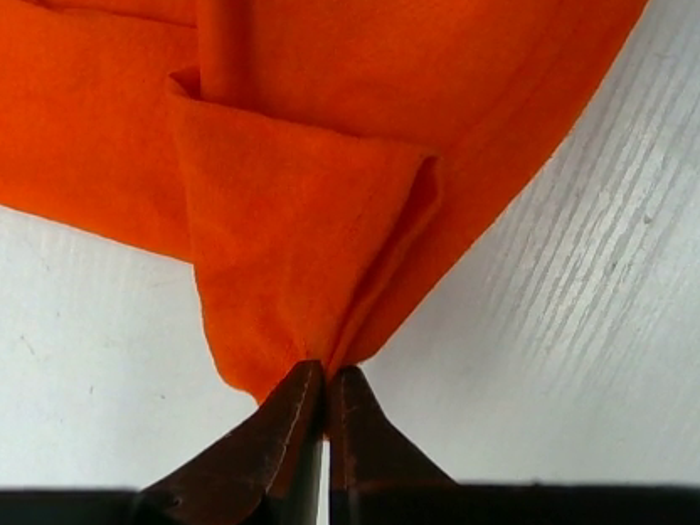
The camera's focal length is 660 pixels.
Give the 3D distance separating the spot at (557, 332) and the spot at (406, 207).
Answer:
roughly 6.8 centimetres
How far away does the spot at (601, 26) sit from the point where this was shot?
Answer:
I'd estimate 16.9 centimetres.
What's the distance to the spot at (229, 10) from the camera position?
Answer:
The depth is 17.6 centimetres.
How far would I have to move to get from the spot at (598, 217) to the spot at (229, 10) in a straight line?
Answer:
Just about 11.6 centimetres.
What distance is the spot at (598, 217) from the camera at?
Answer:
Looks like 18.7 centimetres.
Estimate the distance between the camera and the spot at (90, 318).
Answer:
Its depth is about 22.1 centimetres.
